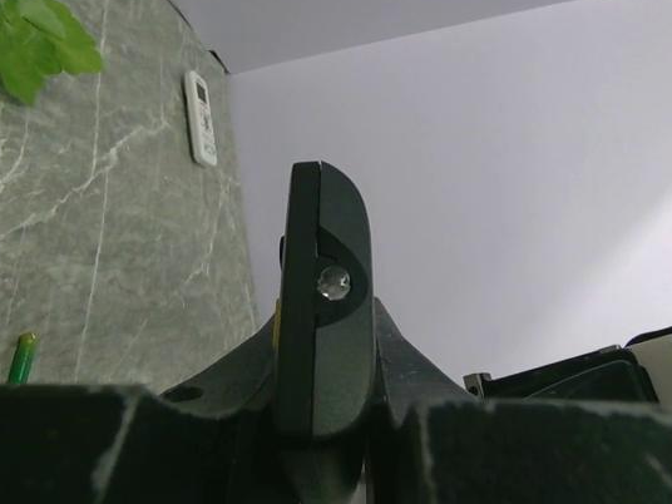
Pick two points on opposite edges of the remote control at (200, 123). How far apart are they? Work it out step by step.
Physical size ≈ 13.5 cm
Edges: (193, 71), (206, 166)
Size in the image = √((206 − 193)² + (166 − 71)²) = 96 px
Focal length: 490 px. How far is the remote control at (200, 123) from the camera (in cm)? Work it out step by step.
Depth = focal length × physical size / size in the image = 490 × 13.5 / 96 = 68.9 cm
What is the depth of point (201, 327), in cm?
61.2
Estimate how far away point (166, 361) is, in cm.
51.5
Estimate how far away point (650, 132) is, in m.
0.836
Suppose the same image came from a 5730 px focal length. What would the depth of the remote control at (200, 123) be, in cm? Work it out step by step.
Depth = focal length × physical size / size in the image = 5730 × 13.5 / 96 = 805.8 cm
